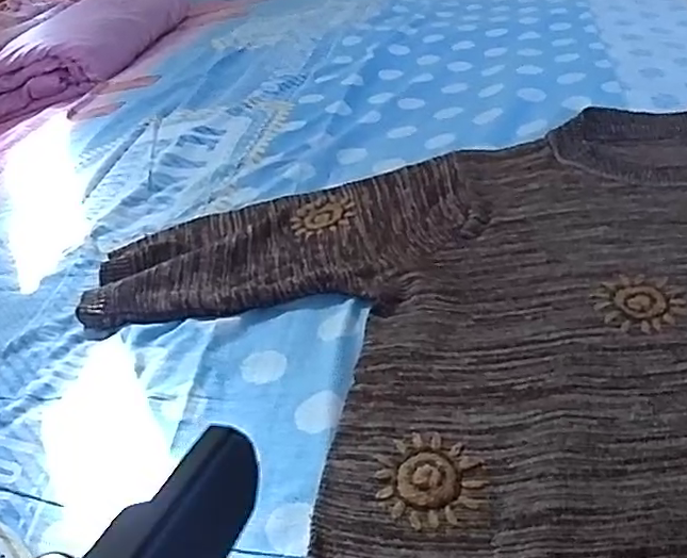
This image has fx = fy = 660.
Please report the distance between the lens and the folded pink blanket seen at (33,53).

113.5 cm

Looking at this photo, is the brown sweater seen at (651,426) or the point at (663,167) farther from where the picture was taken?

the point at (663,167)

Which is closer to where the photo was taken from, the point at (499,169) or the point at (20,257)?

the point at (499,169)

how far the brown sweater seen at (651,426) from the folded pink blanket seen at (33,53)

125.2 cm

What's the depth of the point at (511,84) in this frame?

68.4 cm

